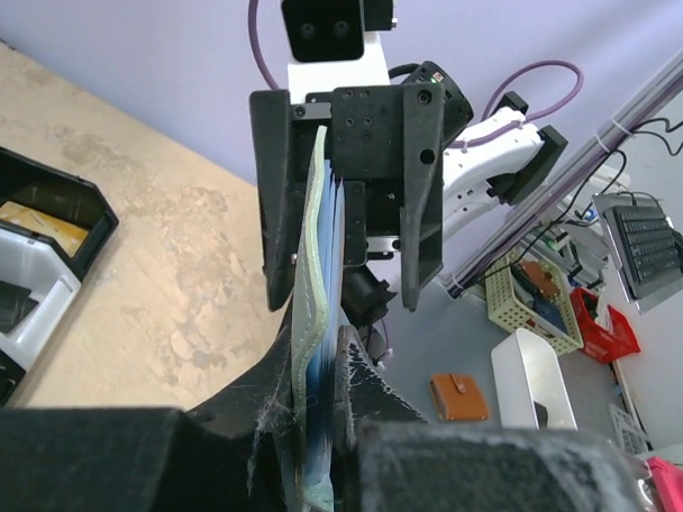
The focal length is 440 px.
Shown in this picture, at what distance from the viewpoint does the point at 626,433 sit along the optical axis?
2.453 m

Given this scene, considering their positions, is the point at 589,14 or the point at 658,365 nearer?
the point at 589,14

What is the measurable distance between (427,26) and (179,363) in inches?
24.61

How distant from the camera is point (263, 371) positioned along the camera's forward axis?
0.099 m

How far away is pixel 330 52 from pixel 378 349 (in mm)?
547

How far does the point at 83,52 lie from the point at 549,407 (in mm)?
1088

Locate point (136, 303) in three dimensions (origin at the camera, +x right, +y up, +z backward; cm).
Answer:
(-27.1, -6.3, -57.8)

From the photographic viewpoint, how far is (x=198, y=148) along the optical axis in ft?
2.906

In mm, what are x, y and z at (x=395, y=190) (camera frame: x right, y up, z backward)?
(32, 38, -256)

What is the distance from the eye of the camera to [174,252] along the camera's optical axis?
0.666m

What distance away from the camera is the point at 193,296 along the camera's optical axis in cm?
63.1

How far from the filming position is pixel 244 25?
2.431 ft

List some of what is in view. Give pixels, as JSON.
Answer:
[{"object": "holder", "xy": [315, 268]}]

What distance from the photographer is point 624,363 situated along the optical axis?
290.1 cm

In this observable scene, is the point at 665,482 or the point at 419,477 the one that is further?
the point at 665,482

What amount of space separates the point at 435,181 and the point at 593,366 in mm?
3095

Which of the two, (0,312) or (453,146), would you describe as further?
(0,312)

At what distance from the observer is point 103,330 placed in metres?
0.531
